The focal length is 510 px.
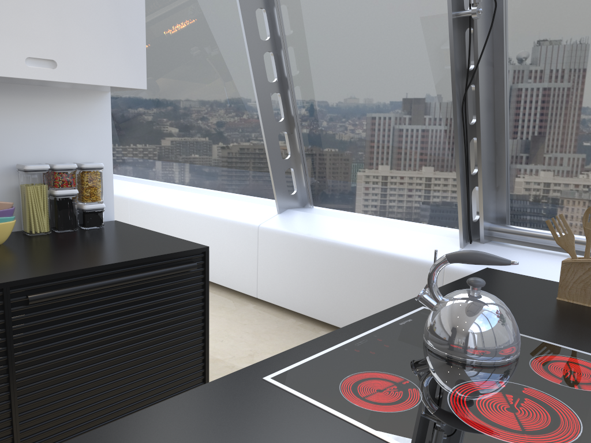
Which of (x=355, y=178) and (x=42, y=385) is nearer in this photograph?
(x=42, y=385)

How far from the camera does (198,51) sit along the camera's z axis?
442 cm

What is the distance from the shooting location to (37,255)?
1945 millimetres

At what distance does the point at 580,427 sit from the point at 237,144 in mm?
3940

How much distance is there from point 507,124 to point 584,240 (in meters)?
0.74

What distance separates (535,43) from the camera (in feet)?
8.56

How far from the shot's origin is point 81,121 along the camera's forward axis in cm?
252

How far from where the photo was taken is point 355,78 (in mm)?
3431

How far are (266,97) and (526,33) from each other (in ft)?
5.92

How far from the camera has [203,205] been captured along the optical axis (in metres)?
4.56

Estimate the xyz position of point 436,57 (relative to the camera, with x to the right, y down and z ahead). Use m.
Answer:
(0.82, -0.96, 2.99)

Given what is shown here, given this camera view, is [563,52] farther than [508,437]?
Yes

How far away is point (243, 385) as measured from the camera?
1004mm

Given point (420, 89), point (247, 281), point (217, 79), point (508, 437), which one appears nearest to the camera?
point (508, 437)

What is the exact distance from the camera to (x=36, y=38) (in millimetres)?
2006

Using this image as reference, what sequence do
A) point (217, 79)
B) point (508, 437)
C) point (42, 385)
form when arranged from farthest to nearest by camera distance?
point (217, 79), point (42, 385), point (508, 437)

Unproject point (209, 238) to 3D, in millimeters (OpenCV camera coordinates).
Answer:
(-727, 144, 4343)

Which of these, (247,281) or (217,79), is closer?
(247,281)

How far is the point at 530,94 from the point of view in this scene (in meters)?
2.72

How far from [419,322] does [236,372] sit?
0.55 metres

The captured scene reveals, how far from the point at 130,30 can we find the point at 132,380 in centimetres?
150

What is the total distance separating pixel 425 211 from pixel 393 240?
373 mm

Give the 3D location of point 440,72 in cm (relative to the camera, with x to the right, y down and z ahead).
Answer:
(85, -87, 301)
